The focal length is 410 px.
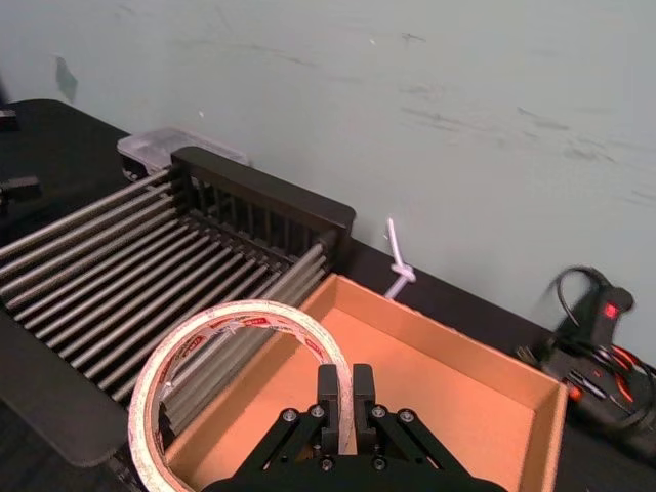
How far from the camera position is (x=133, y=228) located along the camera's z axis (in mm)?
409

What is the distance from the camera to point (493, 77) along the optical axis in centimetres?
31.1

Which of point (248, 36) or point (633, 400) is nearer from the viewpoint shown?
point (633, 400)

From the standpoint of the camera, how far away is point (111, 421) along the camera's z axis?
199 millimetres

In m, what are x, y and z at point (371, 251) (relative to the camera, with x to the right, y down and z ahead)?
(0.046, 0.000, 0.456)

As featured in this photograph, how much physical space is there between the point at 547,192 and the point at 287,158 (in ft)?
0.925

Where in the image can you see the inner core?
[247,312]

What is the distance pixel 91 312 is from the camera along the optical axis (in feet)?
1.165

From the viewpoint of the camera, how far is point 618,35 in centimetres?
25.8

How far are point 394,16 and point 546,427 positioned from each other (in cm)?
33.5

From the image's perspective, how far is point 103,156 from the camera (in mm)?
587

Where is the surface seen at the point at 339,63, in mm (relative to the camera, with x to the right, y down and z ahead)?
(9, -179, 381)

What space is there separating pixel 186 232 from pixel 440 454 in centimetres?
37.6

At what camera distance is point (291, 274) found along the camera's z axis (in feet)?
0.999

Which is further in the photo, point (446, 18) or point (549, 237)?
point (549, 237)

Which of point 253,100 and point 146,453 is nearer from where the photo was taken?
point 146,453

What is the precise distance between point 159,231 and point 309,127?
0.648ft

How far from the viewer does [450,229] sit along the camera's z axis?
15.74 inches
